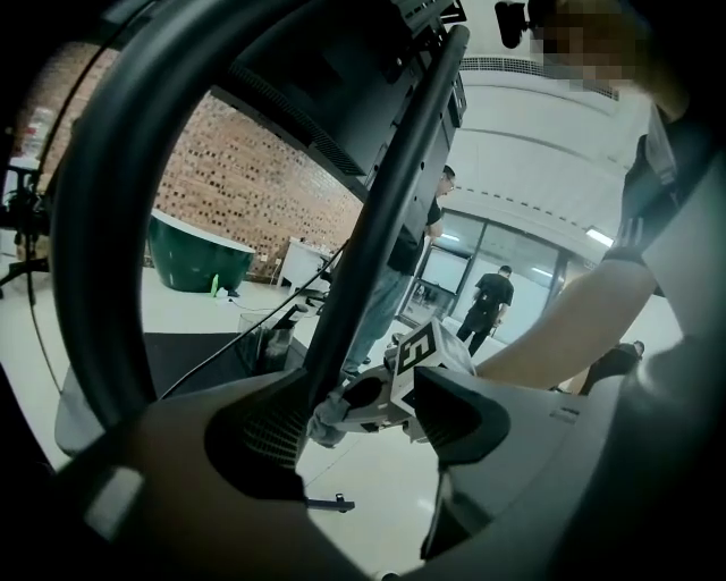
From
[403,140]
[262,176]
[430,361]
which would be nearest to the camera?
[430,361]

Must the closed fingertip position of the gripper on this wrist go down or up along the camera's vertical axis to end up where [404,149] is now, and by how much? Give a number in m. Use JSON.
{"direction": "up", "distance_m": 0.210}

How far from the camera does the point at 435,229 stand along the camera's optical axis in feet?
3.42

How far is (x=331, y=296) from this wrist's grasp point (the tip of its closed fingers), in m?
0.10

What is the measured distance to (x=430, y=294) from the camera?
3505mm

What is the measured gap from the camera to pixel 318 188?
104.18 inches

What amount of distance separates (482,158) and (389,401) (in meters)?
3.15

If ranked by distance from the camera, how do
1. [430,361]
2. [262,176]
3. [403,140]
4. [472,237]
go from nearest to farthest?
[430,361] < [403,140] < [262,176] < [472,237]

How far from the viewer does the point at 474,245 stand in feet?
10.04

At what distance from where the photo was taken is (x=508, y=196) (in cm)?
228.3

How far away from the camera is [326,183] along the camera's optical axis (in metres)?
2.70

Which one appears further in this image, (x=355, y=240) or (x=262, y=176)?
(x=262, y=176)

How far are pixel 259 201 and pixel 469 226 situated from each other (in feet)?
12.54

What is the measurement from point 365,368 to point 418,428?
4.992 ft

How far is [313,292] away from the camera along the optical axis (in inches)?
112.47

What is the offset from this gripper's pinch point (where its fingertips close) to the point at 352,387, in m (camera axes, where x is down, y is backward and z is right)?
(0.085, -0.104, -0.020)

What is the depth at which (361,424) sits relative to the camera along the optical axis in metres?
0.16

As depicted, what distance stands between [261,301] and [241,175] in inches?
64.63

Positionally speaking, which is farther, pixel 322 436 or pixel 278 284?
pixel 278 284

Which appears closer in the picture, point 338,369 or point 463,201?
point 338,369

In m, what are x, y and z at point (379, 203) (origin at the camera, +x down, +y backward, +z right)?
(-0.088, -0.170, 0.019)

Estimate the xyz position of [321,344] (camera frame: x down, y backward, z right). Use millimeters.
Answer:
(65, -185, -45)

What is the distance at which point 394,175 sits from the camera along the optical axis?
0.17 m

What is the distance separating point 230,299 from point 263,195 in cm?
147.8

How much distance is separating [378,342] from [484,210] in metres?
3.22

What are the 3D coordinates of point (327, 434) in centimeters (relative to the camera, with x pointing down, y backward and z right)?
(18.9, -17.7, -4.3)

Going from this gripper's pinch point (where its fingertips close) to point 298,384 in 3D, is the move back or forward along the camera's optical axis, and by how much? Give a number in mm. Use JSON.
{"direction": "back", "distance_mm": 30}
